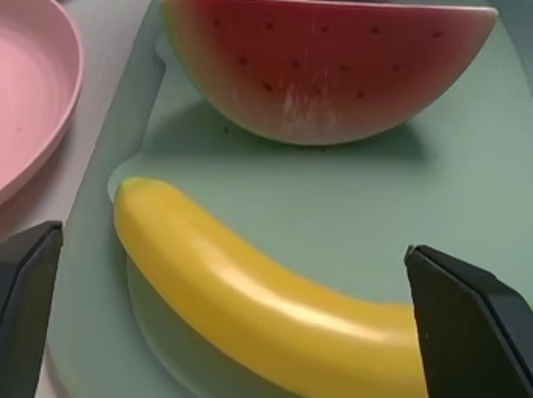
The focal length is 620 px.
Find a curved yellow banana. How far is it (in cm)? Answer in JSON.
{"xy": [344, 351], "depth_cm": 19.5}
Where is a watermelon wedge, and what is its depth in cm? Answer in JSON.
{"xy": [299, 71], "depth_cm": 25.9}
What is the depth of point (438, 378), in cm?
11.1
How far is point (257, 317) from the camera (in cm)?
20.3
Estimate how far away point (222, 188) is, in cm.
27.7
